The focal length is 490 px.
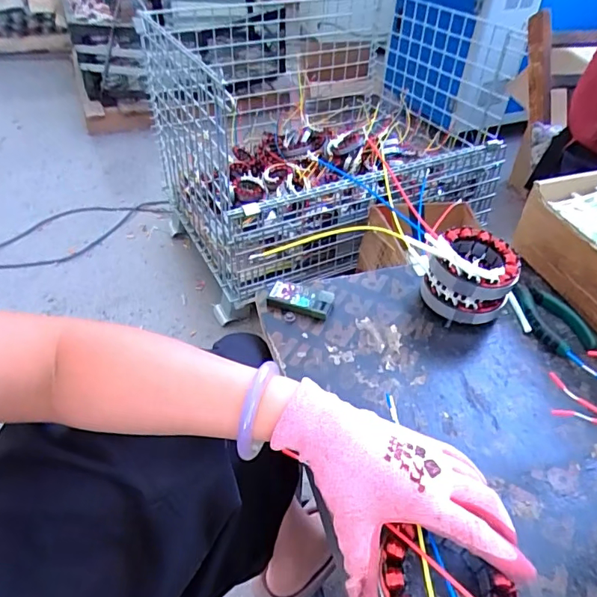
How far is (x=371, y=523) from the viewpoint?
30.8 cm

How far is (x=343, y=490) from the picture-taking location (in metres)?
0.307

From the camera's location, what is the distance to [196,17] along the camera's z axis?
76.06 inches

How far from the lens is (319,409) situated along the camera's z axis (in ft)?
1.054

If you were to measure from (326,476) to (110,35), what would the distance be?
2256 millimetres

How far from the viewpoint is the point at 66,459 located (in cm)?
35.9

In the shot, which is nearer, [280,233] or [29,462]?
[29,462]

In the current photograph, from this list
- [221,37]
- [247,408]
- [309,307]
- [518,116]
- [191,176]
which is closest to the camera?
[247,408]

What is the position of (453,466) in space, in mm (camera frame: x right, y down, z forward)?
(106, 114, 331)

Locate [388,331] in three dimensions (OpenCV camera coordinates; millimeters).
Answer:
(92, 33, 498)

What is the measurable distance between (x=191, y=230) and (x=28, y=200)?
0.748m

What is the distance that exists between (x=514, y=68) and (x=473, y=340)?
3.506 ft

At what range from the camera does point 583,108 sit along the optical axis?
91.8cm

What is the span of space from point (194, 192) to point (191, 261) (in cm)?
21.6

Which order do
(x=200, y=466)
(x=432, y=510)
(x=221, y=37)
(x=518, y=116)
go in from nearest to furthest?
(x=432, y=510)
(x=200, y=466)
(x=221, y=37)
(x=518, y=116)

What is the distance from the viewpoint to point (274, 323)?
0.507 meters

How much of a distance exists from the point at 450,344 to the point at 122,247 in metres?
1.303

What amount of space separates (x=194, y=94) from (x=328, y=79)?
2.353 feet

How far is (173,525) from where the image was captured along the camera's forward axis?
0.366m

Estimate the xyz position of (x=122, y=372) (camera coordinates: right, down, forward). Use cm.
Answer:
(-12.3, 5.2, 34.0)

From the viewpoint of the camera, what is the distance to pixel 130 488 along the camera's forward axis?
355 mm

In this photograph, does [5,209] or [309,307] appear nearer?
[309,307]

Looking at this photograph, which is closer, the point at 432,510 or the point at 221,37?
the point at 432,510
